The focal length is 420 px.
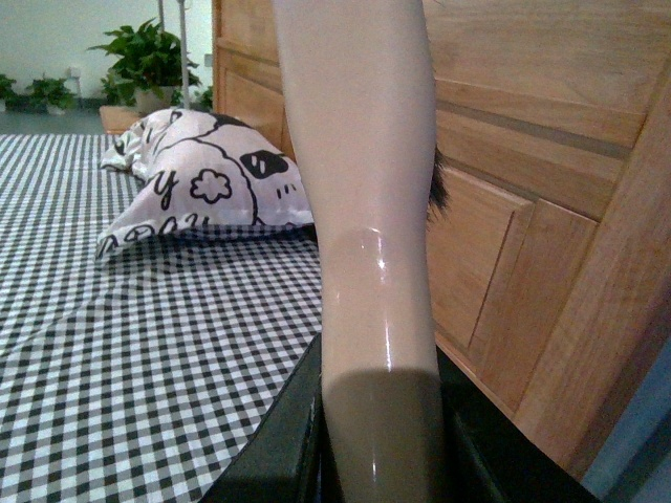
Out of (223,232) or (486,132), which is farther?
(223,232)

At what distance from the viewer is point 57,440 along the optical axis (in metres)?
0.39

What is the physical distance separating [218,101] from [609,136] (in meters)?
1.28

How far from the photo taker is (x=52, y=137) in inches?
52.36

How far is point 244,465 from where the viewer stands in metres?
0.06

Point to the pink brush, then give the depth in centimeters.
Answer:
(367,178), 9.1 centimeters

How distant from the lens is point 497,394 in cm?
55.0

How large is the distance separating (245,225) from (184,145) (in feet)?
0.62

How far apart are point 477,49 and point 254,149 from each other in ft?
1.45

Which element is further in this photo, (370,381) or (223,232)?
(223,232)

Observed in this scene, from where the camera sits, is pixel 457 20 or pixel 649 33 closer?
pixel 649 33

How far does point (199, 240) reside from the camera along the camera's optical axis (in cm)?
79.5

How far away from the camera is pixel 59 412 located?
42.1 cm

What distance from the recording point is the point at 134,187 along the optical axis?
3.373ft

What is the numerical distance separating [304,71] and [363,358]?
71 millimetres

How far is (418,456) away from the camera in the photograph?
72 mm

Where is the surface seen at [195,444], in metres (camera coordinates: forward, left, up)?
(0.405, 0.137, -0.184)

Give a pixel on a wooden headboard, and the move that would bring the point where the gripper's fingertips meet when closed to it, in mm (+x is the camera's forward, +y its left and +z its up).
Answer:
(524, 210), offset (393, -217, 77)

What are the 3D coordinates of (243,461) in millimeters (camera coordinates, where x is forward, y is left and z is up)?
(63, 14, -31)
